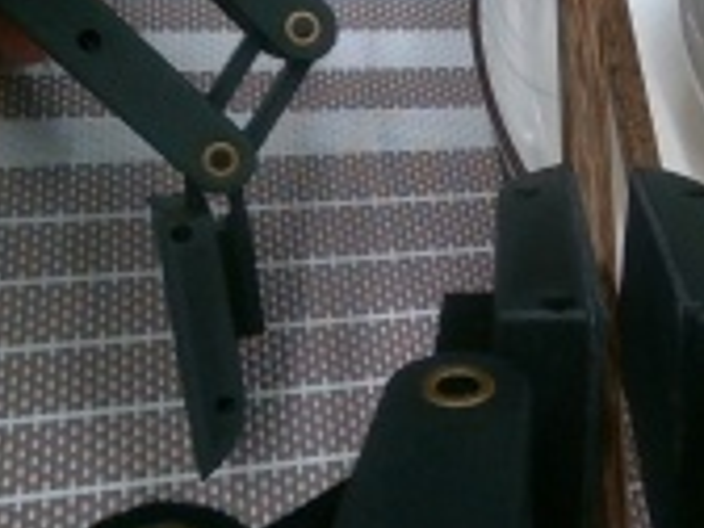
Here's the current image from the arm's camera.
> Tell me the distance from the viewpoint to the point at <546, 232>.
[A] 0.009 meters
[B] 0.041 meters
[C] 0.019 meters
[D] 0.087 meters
[D]
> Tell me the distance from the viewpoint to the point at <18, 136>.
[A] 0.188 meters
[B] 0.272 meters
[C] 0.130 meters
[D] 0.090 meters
[A]
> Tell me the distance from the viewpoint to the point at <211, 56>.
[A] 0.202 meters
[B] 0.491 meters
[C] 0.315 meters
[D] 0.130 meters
[A]
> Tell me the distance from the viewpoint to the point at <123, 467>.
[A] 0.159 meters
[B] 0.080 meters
[A]
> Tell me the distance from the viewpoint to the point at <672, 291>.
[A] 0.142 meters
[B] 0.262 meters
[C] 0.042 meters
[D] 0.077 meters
[D]
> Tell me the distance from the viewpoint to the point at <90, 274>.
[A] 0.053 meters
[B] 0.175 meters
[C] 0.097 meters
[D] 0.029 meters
[B]
